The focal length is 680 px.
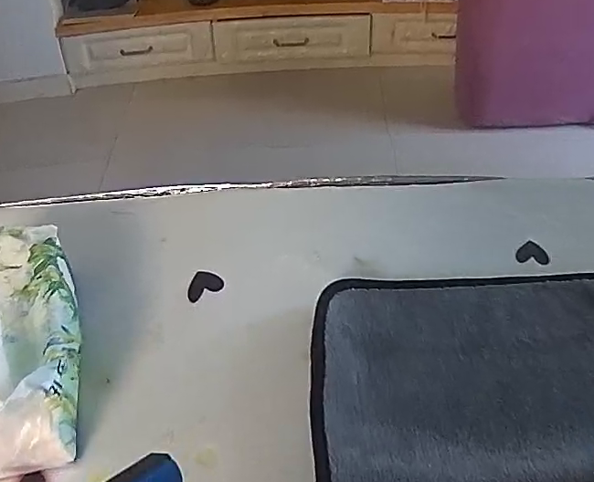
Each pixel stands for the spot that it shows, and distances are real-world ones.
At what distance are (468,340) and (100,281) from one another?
0.956 feet

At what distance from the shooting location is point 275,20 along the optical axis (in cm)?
204.1

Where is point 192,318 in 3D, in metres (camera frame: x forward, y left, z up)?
(0.505, 0.079, -0.057)

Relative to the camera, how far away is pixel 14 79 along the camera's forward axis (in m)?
2.182

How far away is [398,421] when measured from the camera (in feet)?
1.361

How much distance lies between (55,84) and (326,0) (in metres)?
0.943

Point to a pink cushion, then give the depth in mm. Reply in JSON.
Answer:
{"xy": [584, 2], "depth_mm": 1674}

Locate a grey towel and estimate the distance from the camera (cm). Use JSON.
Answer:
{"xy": [520, 394], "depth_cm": 42.5}

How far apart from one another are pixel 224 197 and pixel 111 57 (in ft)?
5.661

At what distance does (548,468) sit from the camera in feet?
1.222

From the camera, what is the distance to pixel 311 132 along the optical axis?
1930 millimetres

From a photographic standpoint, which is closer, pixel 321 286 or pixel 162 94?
pixel 321 286

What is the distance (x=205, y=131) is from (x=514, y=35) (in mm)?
911

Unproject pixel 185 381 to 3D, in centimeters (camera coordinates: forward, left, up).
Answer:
(46.5, 7.9, -9.6)

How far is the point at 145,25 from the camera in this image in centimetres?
204.9

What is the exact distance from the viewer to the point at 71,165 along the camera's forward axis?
190.4cm

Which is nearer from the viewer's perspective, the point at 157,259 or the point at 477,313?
the point at 477,313

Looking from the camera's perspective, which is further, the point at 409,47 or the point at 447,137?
the point at 409,47

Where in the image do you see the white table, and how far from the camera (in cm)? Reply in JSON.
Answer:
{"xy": [392, 230], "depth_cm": 55.7}

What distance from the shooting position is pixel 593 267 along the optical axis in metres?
0.513
